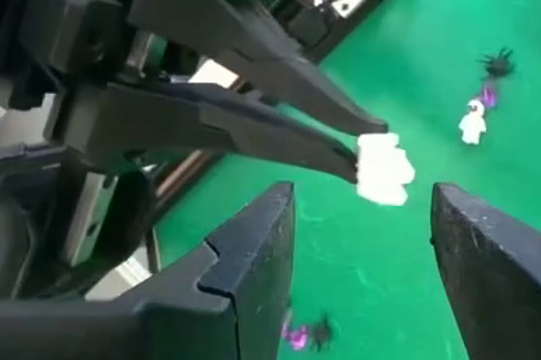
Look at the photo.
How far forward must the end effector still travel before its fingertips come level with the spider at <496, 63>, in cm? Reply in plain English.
The fingertips would come level with the spider at <496, 63> after a forward move of 28.8 cm.
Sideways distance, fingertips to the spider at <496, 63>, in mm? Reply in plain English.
To line the gripper up with the spider at <496, 63>, it needs to move 130 mm right.
